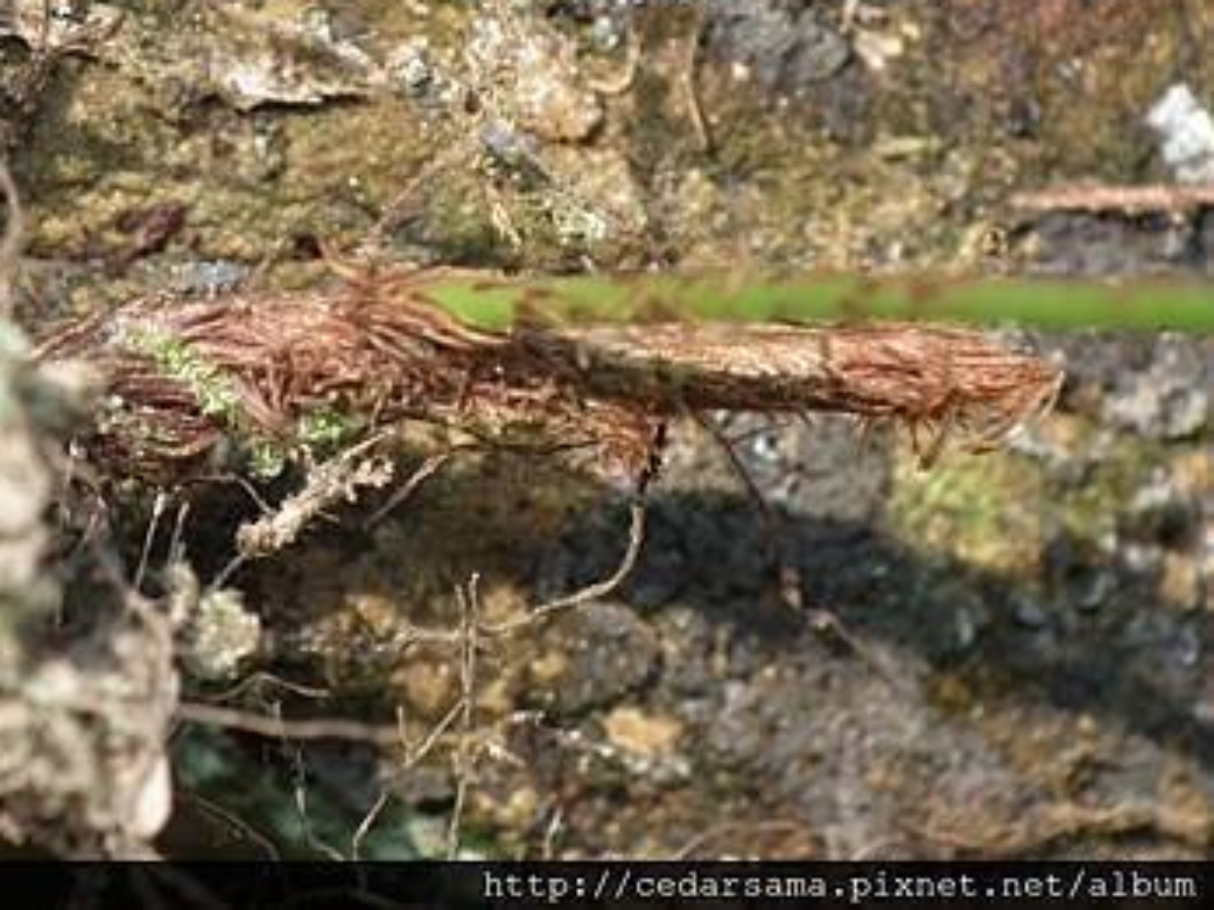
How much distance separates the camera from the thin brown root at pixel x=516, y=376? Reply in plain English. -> Maybe 28.8 centimetres.
